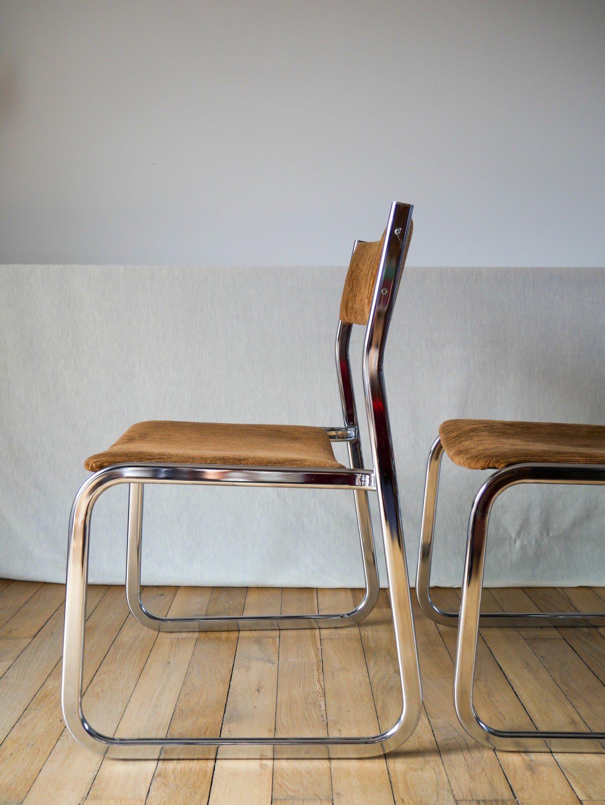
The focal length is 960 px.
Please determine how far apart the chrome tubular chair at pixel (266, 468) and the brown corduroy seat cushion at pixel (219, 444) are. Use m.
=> It comes to 0.19 m.
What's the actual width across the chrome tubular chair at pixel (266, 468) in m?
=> Something like 0.45 m.
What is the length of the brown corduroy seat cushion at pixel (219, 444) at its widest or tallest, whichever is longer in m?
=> 0.38 m or so.
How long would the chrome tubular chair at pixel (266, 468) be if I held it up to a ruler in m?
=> Roughly 0.86 m at its longest.
